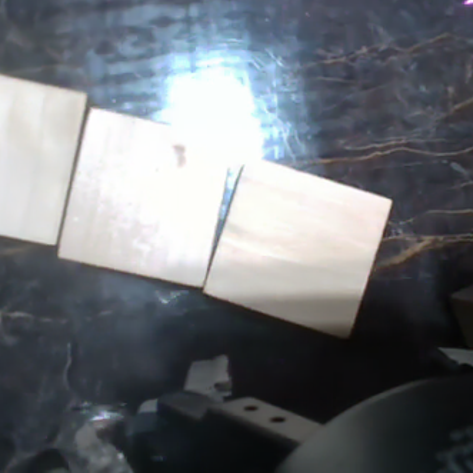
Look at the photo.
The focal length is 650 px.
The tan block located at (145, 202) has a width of 0.05 metres.
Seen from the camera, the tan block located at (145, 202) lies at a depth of 0.21 metres.
